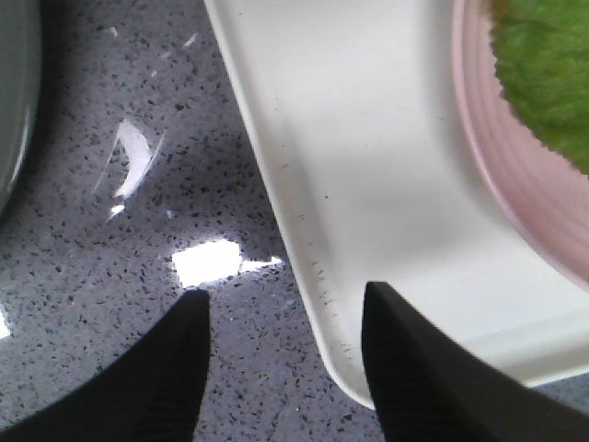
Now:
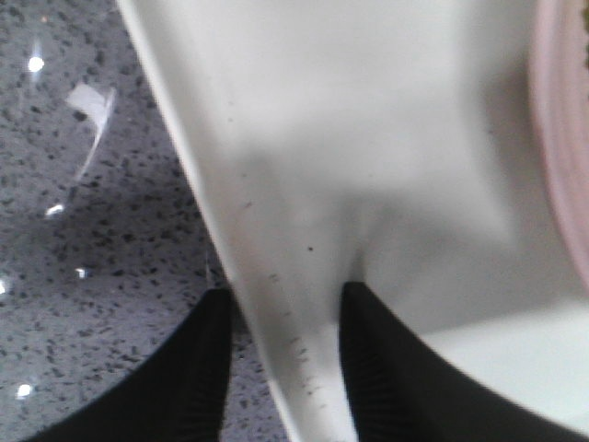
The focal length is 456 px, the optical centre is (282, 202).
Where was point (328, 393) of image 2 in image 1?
[338, 305]
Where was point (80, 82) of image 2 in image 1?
[181, 85]
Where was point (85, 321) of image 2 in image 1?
[169, 250]
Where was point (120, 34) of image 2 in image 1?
[208, 56]
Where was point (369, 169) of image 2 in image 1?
[365, 143]
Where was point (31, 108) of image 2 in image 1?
[148, 101]
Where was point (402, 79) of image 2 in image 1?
[385, 84]
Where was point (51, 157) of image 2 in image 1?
[157, 133]
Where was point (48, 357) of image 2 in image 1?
[140, 278]
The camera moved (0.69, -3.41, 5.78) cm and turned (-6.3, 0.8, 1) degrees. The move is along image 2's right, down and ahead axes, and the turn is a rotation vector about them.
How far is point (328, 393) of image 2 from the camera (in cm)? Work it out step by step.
In image 1: (338, 305)
Lens distortion: small
With the camera's turn undone = (338, 305) rotated by (6.3, -0.8, -1) degrees = (332, 252)
Parallax in y = 252 - 393 = -141 px
Pixels from centre = 252 - 202 = 50 px
Depth = (focal length * move down - pixels from centre * move ahead) / parallax = (456 * (-3.41) - 50 * 5.78) / (-141) = (-1554.96 - 289) / (-141) = -1843.96 / (-141) = 13.1 cm
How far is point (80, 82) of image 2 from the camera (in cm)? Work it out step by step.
In image 1: (181, 85)
Lens distortion: small
With the camera's turn undone = (181, 85) rotated by (6.3, -0.8, -1) degrees = (168, 31)
Parallax in x = 168 - 80 = 88 px
Pixels from centre = 168 - 282 = -114 px
Depth = (focal length * move right - pixels from centre * move ahead) / parallax = (456 * 0.69 - (-114) * 5.78) / 88 = (314.64 - (-658.92)) / 88 = 973.56 / 88 = 11.1 cm
